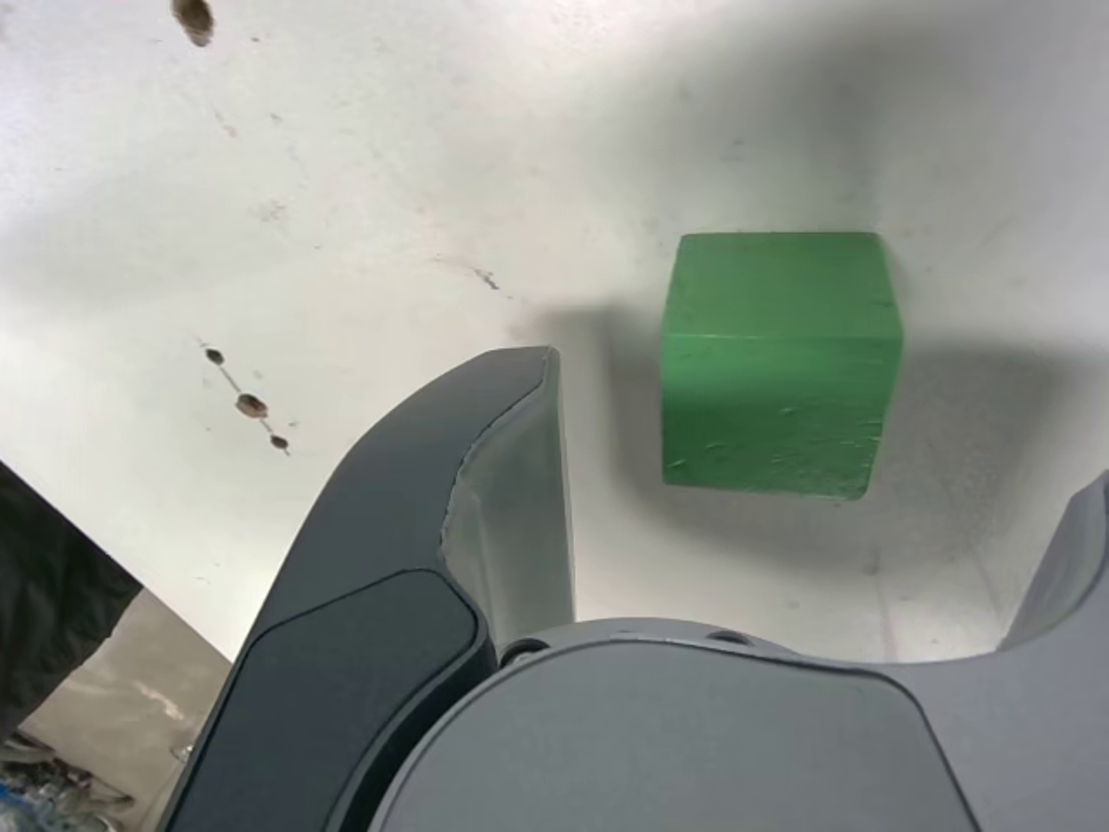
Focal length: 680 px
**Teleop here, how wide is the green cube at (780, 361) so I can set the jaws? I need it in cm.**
about 4.0 cm

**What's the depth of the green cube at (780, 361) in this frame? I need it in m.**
about 0.119 m

